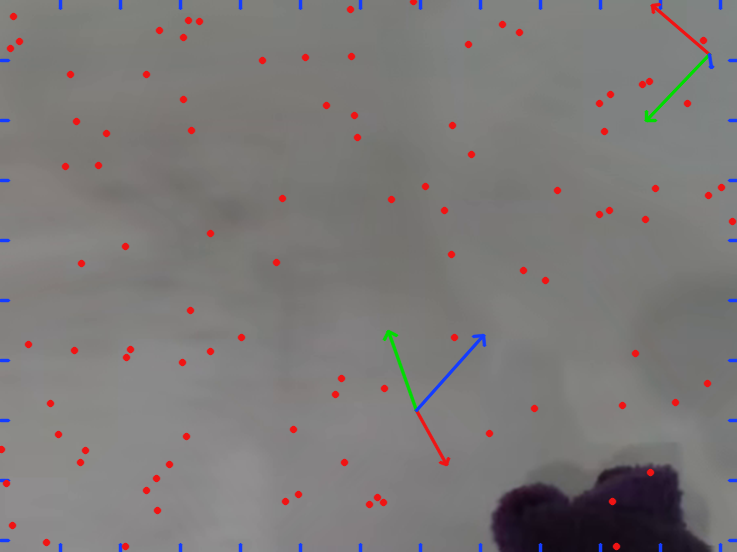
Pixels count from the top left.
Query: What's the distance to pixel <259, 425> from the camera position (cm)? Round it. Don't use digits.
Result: twenty-seven centimetres
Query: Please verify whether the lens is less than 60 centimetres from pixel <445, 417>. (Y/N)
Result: Y
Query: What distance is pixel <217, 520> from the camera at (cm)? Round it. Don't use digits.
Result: twenty-seven centimetres
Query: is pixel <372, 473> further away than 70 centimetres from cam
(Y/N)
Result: N
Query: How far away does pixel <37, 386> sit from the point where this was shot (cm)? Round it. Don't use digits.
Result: twenty-eight centimetres
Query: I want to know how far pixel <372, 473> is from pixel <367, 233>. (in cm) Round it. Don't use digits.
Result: seven centimetres
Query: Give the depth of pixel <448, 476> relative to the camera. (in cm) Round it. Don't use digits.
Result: twenty-seven centimetres
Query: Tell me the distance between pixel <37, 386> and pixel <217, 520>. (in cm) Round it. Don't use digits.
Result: six centimetres
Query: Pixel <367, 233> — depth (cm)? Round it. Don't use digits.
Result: twenty-nine centimetres
